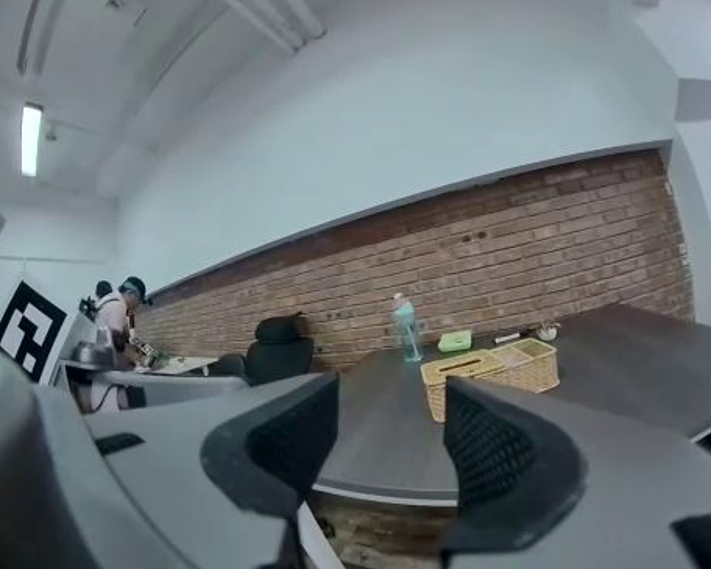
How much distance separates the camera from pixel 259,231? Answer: It's roughly 1.336m from the lens.
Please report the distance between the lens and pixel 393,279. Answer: I'd say 1.135m.
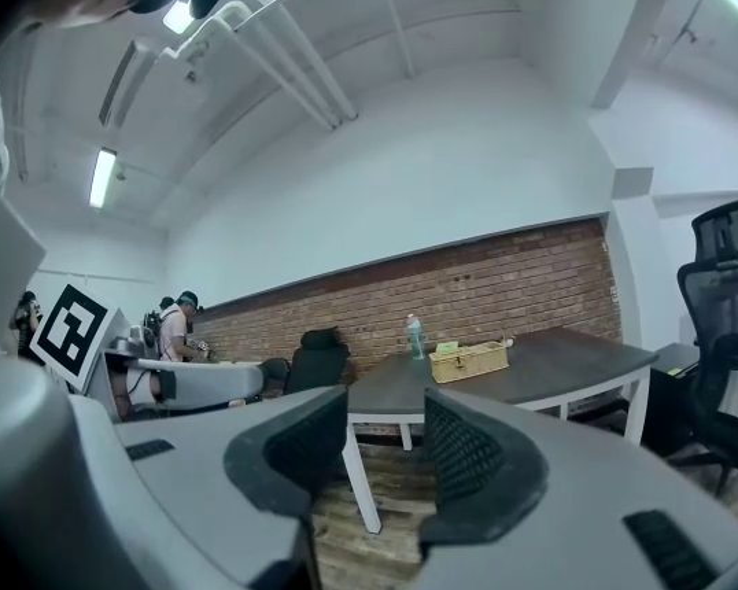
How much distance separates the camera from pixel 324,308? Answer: It's roughly 1.713m from the lens.
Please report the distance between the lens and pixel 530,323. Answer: I'd say 1.108m.
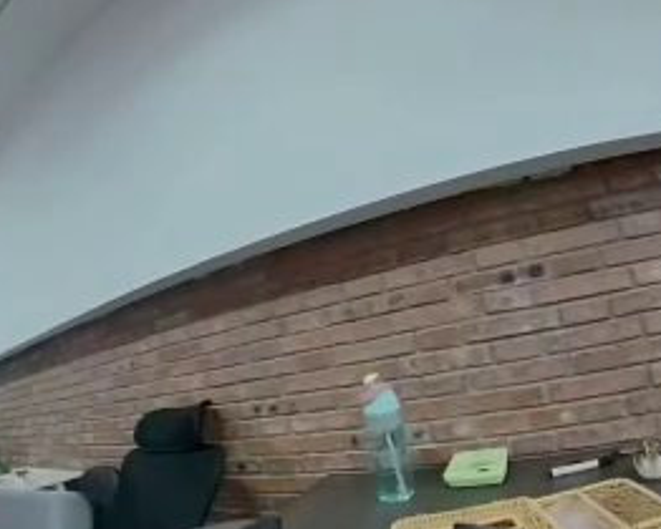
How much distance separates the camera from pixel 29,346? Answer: It's roughly 1.725m from the lens.
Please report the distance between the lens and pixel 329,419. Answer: I'd say 1.010m.
